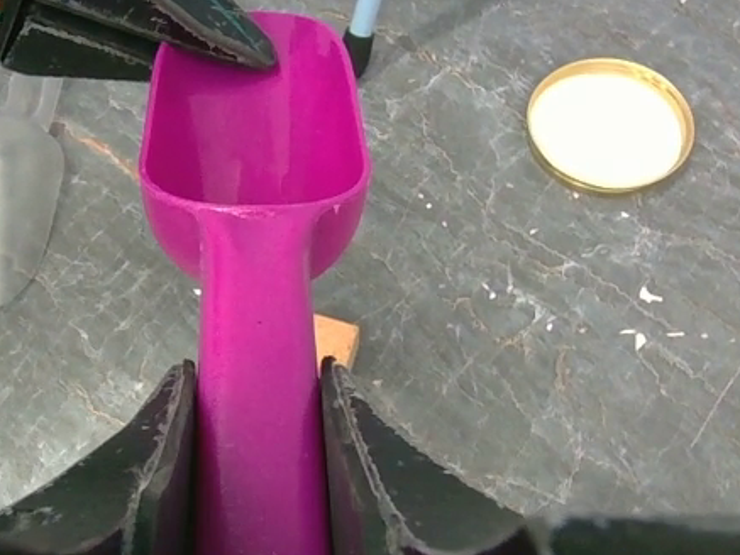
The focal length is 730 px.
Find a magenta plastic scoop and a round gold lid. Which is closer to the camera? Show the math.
Magenta plastic scoop: pixel (251, 154), depth ≈ 23.0 cm
Round gold lid: pixel (610, 115), depth ≈ 40.3 cm
Comparison: 23.0 < 40.3
Closer: magenta plastic scoop
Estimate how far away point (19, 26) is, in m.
0.212
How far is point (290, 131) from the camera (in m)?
0.234
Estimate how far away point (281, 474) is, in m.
0.118
